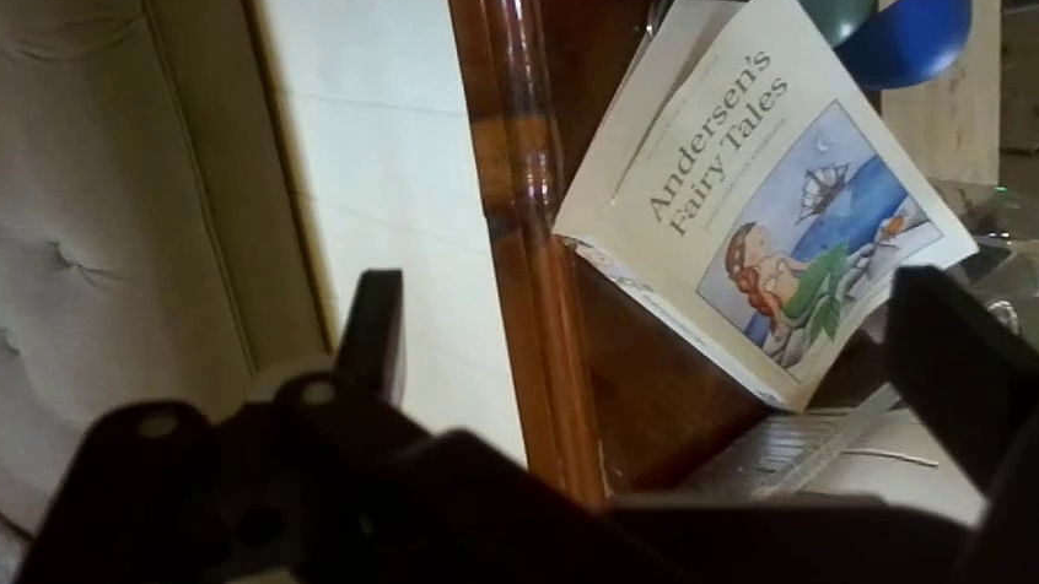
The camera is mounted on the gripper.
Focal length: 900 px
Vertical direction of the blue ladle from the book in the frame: up
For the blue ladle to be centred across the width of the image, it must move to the left.
